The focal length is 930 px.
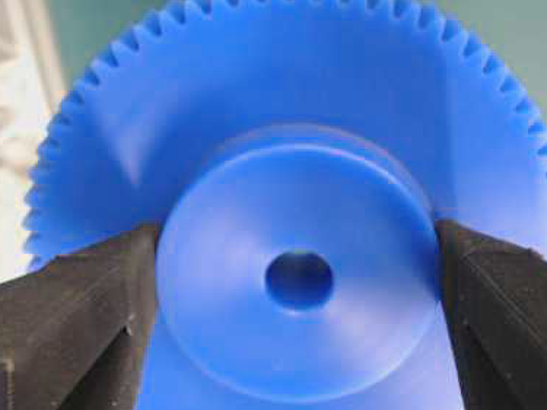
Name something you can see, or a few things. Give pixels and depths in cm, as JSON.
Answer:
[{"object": "small gear", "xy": [299, 280], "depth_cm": 16.6}]

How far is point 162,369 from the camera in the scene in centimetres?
17.7

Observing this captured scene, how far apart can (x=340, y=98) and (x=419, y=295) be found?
1.48 inches

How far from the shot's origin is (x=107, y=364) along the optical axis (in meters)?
0.14

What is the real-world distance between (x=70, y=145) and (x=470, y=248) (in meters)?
0.07

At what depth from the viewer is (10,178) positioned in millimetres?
283

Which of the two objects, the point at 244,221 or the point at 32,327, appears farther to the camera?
the point at 244,221

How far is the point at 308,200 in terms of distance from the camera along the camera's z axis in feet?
0.51

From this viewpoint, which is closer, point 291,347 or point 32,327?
point 32,327

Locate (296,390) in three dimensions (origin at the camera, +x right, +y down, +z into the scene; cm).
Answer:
(0.4, 3.3, 16.6)

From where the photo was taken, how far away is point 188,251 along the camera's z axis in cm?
15.8

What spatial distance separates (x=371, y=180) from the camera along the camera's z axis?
0.496ft

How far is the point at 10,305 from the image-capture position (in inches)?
4.60

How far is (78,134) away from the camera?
6.71 inches

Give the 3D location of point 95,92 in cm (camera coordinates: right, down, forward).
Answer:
(-3.2, -2.0, 16.7)

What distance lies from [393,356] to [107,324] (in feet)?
0.18

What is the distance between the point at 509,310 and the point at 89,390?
0.06 m
